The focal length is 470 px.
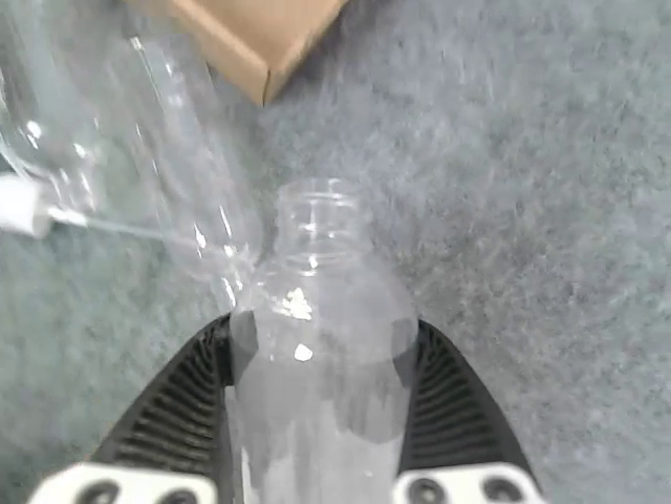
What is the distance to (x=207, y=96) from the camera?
229mm

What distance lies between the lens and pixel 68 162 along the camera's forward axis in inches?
8.66

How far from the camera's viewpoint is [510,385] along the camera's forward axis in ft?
0.85

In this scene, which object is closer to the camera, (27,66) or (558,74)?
(27,66)

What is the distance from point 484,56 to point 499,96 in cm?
2.2

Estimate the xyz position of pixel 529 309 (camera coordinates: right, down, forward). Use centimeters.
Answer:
(10.1, 3.1, 26.1)

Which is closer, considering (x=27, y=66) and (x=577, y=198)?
(x=27, y=66)

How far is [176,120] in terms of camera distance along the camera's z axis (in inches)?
8.97

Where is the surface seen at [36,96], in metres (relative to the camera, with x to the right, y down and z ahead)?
(-0.141, -0.072, 0.216)

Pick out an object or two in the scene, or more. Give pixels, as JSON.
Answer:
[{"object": "uncapped clear bottle", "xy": [316, 284]}]

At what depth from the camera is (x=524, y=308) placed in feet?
0.85

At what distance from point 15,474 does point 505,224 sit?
27.4 cm

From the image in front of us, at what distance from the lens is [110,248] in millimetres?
226

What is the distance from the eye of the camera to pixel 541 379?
0.862 ft

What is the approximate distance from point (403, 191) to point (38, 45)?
0.18 m

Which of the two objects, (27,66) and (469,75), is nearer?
(27,66)

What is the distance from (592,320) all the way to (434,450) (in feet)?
0.71

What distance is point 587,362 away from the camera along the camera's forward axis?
0.876 ft
